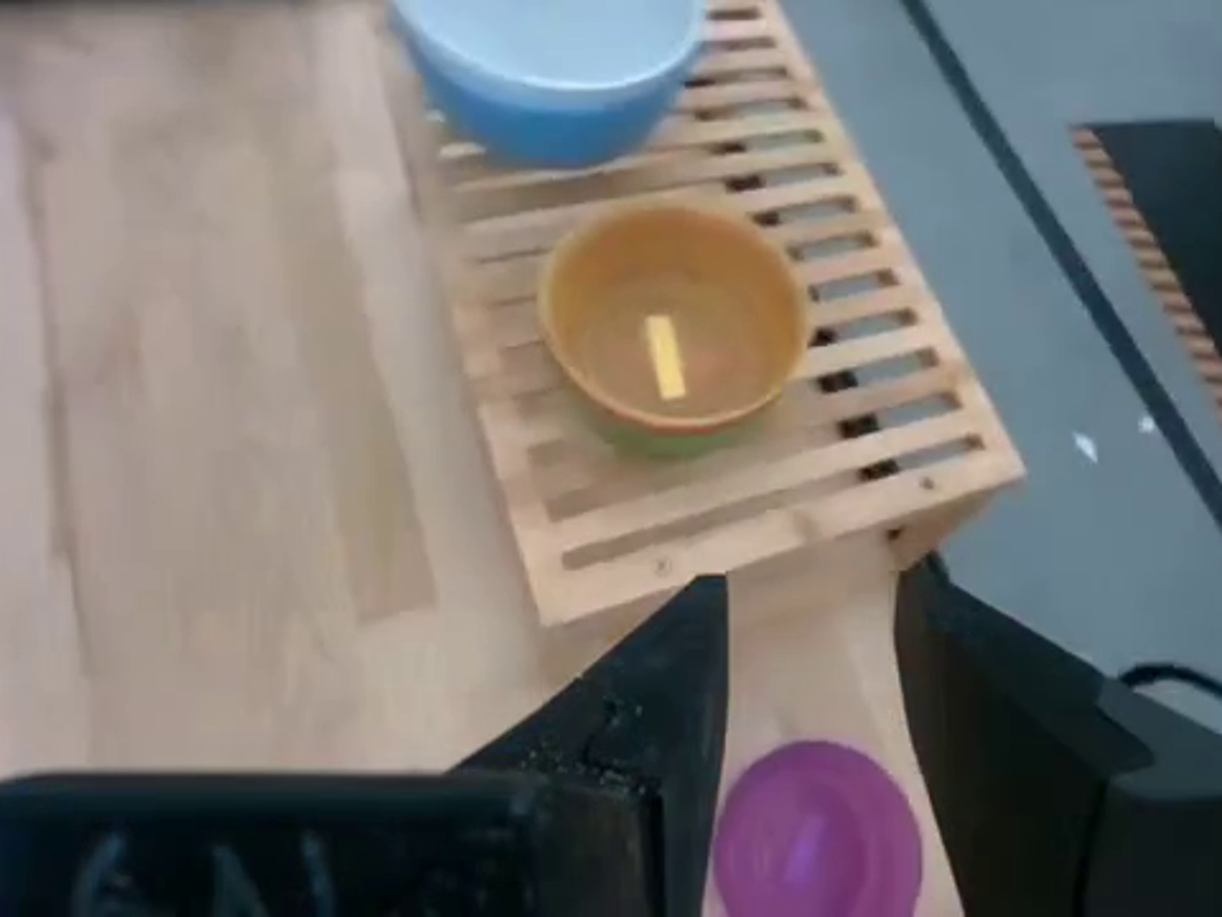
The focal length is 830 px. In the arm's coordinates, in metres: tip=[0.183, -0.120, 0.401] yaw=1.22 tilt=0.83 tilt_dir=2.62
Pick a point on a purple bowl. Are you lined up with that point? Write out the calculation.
Purple bowl: at (818, 829)
Going straight down, the gripper lands at: (617, 807)
Gap right in the image: about 0.119 m
Gap up in the image: about -0.011 m
Image right, in the arm's axes = (cos(yaw), sin(yaw)) = (cos(1.22), sin(1.22)) = (0.344, 0.939)
Image up, in the arm's axes = (-sin(yaw), cos(yaw)) = (-0.939, 0.344)
Move = gap right * image right + gap up * image up = 0.119 * (0.344, 0.939) + (-0.011) * (-0.939, 0.344) = (0.051, 0.108) m
Target = tip + move = (0.183, -0.120) + (0.051, 0.108) = (0.234, -0.012) m
Length of the move = sqrt(0.051^2 + 0.108^2) = 0.119 m
Lined up (within 0.02 m)? 0.119 >= 0.02, so no
